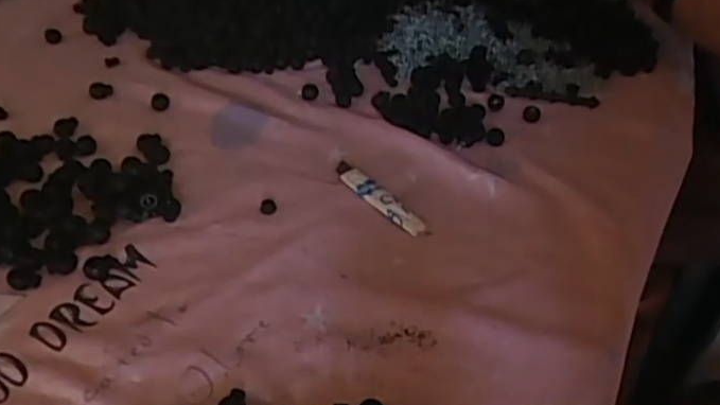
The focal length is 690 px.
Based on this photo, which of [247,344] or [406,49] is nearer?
[247,344]

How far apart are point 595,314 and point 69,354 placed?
1.218 ft

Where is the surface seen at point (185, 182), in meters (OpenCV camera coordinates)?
(-0.152, -0.017, 0.607)

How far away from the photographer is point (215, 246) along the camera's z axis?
0.553 metres

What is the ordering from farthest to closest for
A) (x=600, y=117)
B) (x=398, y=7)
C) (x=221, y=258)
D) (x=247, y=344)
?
(x=398, y=7), (x=600, y=117), (x=221, y=258), (x=247, y=344)

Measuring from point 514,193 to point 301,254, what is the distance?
0.200 meters

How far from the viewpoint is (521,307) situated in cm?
51.7

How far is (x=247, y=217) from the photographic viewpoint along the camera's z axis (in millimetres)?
582

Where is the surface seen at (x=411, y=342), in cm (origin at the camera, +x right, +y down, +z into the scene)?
(3.7, 10.0, 49.1)

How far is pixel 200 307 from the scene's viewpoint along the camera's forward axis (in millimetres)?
502

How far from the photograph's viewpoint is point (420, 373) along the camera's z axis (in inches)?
18.56

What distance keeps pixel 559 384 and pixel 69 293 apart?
355 mm

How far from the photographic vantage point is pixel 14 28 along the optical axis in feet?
2.534

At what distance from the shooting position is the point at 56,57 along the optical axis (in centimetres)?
75.4

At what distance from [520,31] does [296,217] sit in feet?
1.222

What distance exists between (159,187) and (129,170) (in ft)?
0.136

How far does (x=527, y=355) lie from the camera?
48.3 centimetres

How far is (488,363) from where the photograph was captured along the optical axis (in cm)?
47.9

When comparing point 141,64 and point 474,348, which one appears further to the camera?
point 141,64

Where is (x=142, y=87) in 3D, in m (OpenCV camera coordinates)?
(-0.218, -0.116, 0.705)

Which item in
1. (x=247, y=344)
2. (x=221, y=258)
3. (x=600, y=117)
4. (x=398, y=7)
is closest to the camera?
(x=247, y=344)

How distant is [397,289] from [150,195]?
0.712ft
